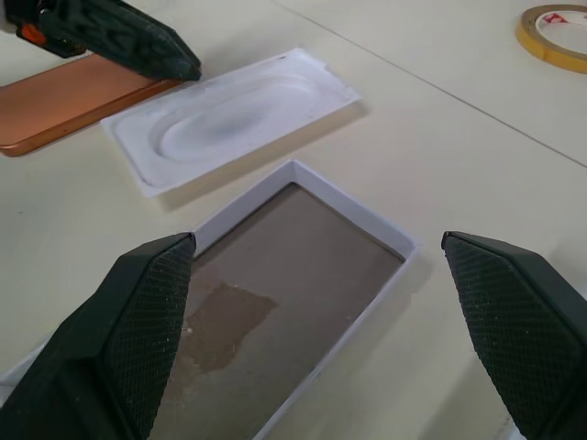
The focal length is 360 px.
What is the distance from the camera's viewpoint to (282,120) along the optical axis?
10.35 inches

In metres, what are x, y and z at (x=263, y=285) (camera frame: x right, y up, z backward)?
(-0.013, -0.033, -0.182)

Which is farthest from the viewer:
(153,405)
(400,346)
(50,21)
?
(50,21)

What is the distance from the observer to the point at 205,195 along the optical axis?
221 millimetres

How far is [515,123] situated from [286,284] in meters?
0.209

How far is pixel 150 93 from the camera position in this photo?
0.278 metres

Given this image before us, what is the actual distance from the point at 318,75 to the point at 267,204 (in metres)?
0.144

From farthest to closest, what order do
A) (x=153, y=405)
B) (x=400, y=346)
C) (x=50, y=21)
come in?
(x=50, y=21) → (x=400, y=346) → (x=153, y=405)

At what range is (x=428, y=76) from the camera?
0.297 meters

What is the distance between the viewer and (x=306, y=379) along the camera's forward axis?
147 mm

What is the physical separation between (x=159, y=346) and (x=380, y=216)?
0.478ft

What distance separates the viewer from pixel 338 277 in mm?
182

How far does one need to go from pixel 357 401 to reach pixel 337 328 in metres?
0.031

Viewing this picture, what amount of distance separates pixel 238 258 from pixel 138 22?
0.540 ft

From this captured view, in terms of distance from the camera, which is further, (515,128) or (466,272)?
(515,128)

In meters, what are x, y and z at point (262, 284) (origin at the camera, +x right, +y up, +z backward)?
(-0.013, -0.033, -0.182)

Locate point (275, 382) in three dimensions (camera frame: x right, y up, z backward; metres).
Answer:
(-0.006, -0.068, -0.151)

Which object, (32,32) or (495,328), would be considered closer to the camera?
(495,328)

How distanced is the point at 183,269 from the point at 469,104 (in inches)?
10.45

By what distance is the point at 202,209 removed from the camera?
0.706 feet

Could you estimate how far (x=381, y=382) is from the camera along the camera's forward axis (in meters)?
0.150

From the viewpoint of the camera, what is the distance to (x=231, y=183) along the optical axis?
227 mm
